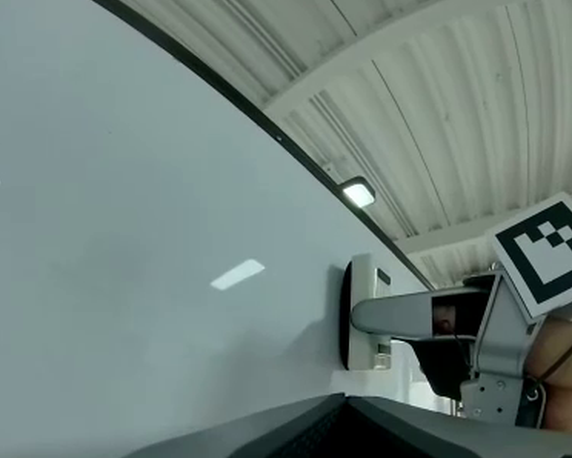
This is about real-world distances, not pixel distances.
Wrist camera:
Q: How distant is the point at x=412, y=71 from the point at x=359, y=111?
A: 39.9 cm
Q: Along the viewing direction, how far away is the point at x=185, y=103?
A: 20.7 cm
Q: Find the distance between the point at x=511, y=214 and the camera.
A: 148.9 cm
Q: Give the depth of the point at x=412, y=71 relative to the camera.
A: 108.0 cm
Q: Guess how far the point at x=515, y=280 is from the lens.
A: 8.7 cm
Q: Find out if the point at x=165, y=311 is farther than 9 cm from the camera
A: yep
